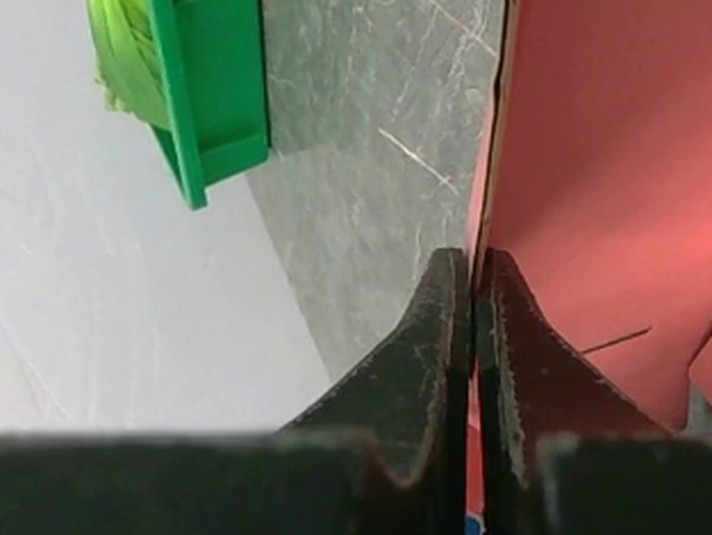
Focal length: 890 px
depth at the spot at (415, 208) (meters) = 0.40
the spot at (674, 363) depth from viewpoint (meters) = 0.23
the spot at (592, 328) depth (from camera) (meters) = 0.20
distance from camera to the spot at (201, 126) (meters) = 0.54
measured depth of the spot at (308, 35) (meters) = 0.44
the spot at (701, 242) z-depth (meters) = 0.18
